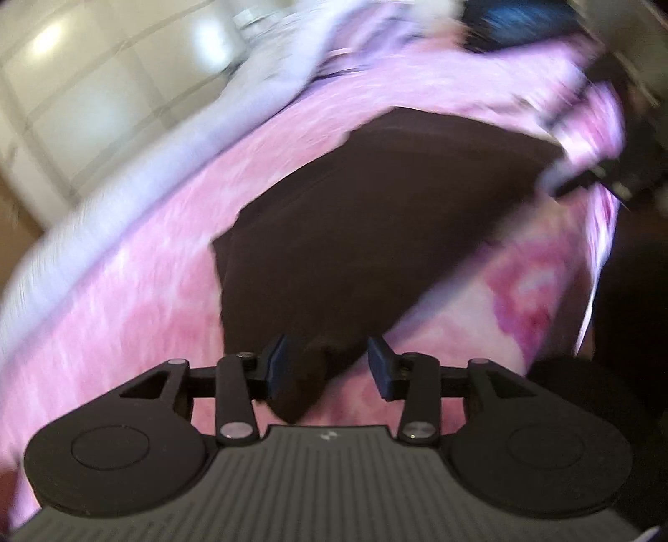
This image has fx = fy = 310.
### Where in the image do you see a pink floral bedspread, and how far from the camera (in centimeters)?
(125,292), 47.2 cm

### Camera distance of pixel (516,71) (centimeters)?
around 41.9 cm

